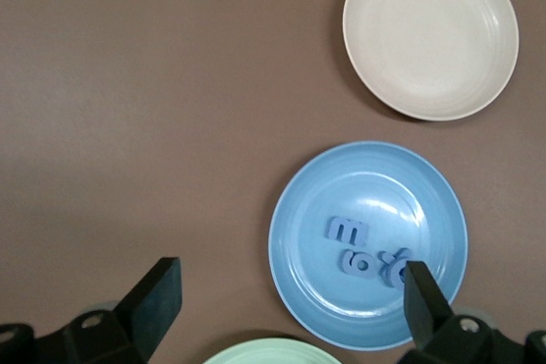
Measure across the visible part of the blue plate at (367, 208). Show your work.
Real size ≈ 19.5 cm
Opposite edges: (292, 312), (440, 175)
Size in the image = √((440 − 292)² + (312 − 175)²) = 202 px
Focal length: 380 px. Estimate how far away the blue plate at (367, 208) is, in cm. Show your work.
Distance = focal length × real size ÷ size in the image = 380 × 19.5 ÷ 202 = 36.7 cm
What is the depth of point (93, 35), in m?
0.38
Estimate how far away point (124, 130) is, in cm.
37.2
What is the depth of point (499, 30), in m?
0.43
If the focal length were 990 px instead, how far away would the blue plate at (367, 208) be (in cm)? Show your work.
Distance = focal length × real size ÷ size in the image = 990 × 19.5 ÷ 202 = 95.6 cm
